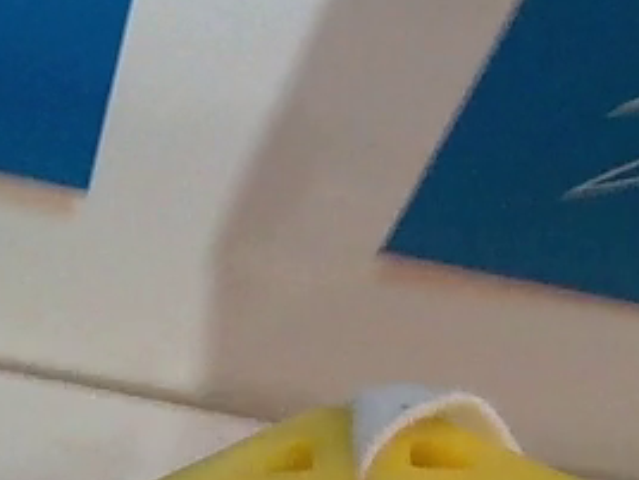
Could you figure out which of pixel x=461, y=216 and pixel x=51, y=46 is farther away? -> pixel x=461, y=216
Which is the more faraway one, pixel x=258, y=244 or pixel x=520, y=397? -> pixel x=520, y=397
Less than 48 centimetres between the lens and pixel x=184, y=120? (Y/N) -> Y.
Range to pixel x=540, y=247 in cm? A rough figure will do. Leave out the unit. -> 39
